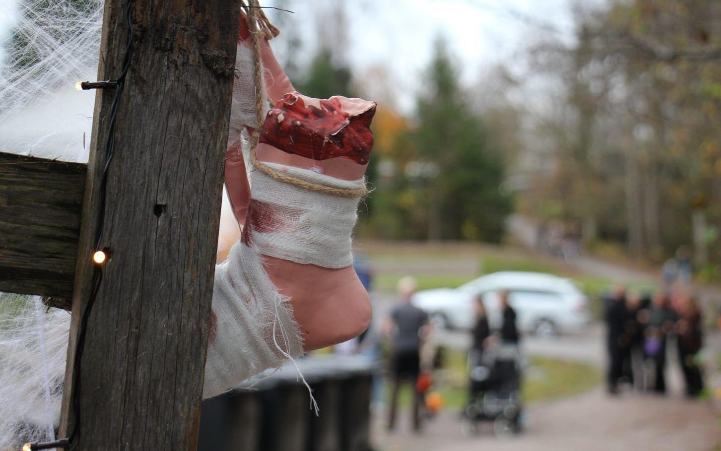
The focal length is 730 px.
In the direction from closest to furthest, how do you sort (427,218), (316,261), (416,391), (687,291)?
(316,261) < (416,391) < (687,291) < (427,218)

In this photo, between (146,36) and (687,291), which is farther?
(687,291)

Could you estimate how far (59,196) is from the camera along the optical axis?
129 centimetres

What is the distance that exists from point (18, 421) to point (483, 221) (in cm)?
3850

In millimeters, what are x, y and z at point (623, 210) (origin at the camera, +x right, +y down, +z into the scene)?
(14701, -860, 41003)

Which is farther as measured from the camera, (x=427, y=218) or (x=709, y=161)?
(x=427, y=218)

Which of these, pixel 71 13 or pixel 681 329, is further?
pixel 681 329

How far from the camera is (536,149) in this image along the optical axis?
143ft

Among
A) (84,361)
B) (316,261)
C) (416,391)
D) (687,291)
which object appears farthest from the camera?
(687,291)

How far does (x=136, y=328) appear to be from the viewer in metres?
1.32

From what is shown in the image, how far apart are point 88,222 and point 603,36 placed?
6157 millimetres

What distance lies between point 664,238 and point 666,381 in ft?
84.1

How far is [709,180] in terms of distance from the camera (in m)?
15.7

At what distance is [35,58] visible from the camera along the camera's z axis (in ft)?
4.82

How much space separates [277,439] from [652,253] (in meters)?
34.2

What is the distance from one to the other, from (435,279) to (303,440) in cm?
2219

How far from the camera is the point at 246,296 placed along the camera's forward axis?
1.50m

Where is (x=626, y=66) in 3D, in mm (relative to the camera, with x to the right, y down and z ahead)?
(2720, -1621, 7488)

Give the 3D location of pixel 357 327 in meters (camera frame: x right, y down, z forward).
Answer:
(-0.01, 0.22, 1.58)

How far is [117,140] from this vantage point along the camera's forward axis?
4.29 feet

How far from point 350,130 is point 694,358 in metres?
11.6

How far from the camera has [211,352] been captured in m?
1.50

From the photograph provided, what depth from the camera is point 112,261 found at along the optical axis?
1.30 metres
